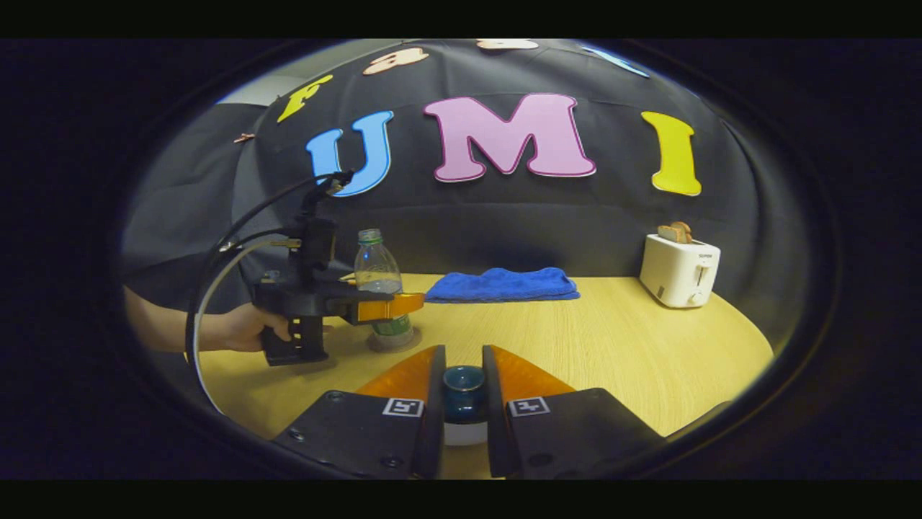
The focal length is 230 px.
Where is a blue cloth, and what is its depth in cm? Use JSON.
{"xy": [500, 285], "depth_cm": 55.7}
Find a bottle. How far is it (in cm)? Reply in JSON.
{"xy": [376, 265], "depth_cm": 31.6}
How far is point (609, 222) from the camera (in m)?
0.48
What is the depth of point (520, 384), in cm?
8.9
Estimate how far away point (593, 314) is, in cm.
40.2
